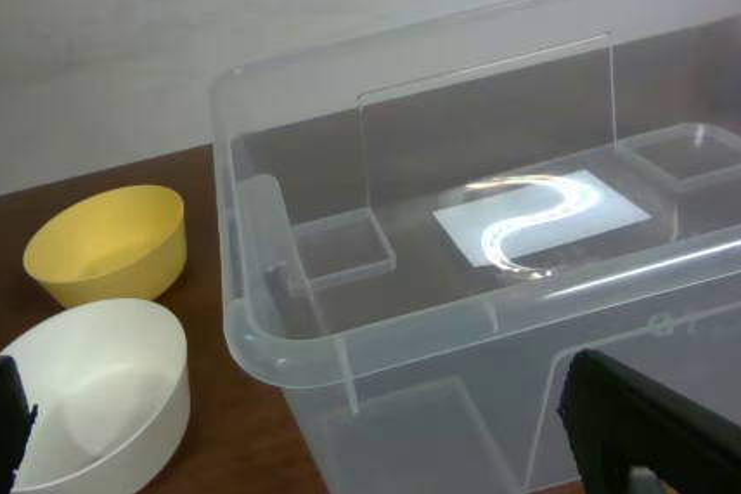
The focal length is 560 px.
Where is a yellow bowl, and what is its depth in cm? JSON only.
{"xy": [104, 252], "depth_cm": 44.5}
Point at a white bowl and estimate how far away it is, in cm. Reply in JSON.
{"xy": [101, 357], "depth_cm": 33.9}
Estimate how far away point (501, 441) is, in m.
0.205
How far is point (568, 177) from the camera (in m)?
0.424
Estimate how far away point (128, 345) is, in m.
0.338
